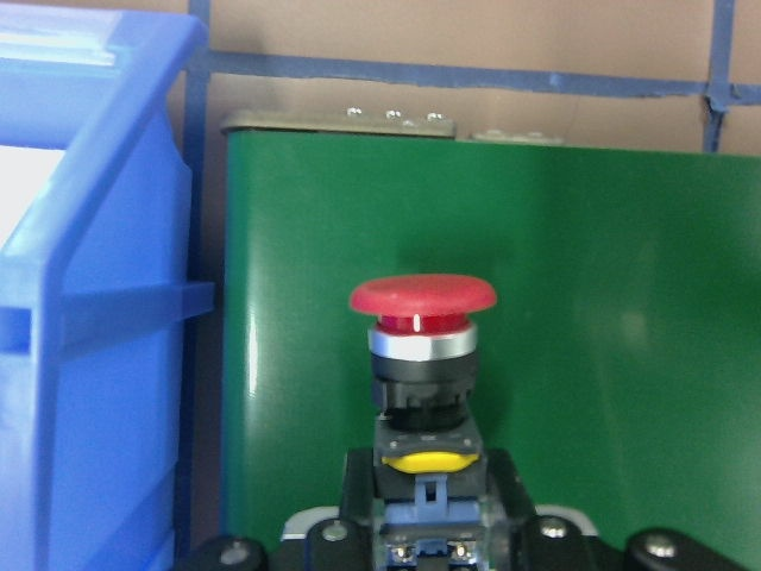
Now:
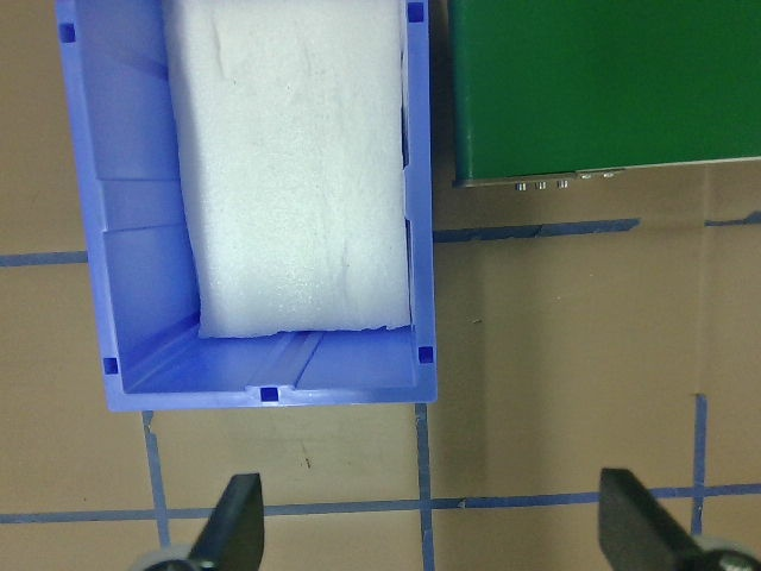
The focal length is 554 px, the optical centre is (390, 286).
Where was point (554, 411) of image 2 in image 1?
out of view
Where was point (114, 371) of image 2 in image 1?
out of view
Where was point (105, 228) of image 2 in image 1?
out of view
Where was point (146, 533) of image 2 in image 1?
out of view
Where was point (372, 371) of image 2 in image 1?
out of view
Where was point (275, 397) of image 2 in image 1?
out of view
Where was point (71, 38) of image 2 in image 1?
out of view
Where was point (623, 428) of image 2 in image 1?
out of view
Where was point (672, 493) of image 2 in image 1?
out of view
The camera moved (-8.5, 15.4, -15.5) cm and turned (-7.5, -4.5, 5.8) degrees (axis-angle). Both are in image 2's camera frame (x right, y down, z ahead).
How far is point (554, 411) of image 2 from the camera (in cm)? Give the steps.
In image 1: out of view, so can't triangulate
Depth by eye ≈ 48.9 cm
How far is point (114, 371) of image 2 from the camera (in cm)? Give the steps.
In image 1: out of view, so can't triangulate
Depth by eye ≈ 34.1 cm
